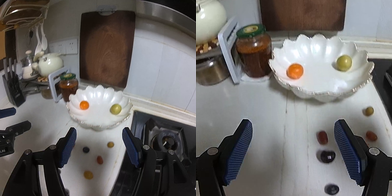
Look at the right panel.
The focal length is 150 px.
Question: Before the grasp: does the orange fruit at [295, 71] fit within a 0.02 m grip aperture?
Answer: No.

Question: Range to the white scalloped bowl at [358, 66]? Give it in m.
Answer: 0.419 m.

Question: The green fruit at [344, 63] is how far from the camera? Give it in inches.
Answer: 16.3 in.

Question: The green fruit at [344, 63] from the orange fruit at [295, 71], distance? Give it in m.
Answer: 0.144 m.

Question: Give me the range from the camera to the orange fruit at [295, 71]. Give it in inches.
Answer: 16.0 in.

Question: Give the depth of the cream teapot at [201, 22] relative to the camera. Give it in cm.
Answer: 32.4 cm.

